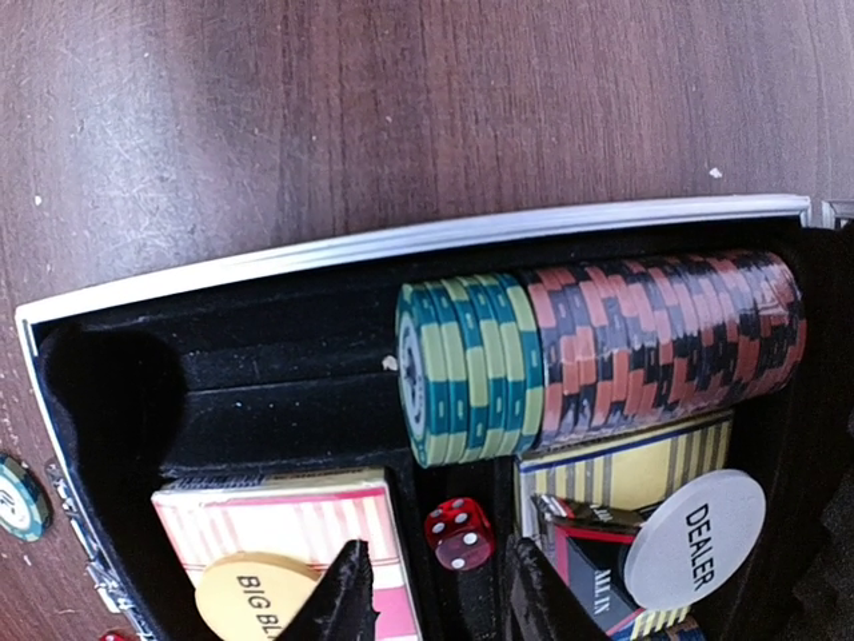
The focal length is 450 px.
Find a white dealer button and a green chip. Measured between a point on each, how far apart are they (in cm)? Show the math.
White dealer button: at (701, 534), depth ≈ 9.7 cm
Green chip: at (422, 370), depth ≈ 8.3 cm
Difference across the image ≈ 8.8 cm
Depth difference = 9.7 - 8.3 = 1.4 cm
Total distance = √(difference across the image² + depth difference²) = √(8.8² + 1.4²) = 8.9 cm
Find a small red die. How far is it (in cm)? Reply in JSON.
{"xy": [458, 530], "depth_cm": 11.2}
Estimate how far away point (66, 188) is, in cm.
10.3
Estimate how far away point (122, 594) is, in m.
0.106
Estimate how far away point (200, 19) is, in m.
0.097
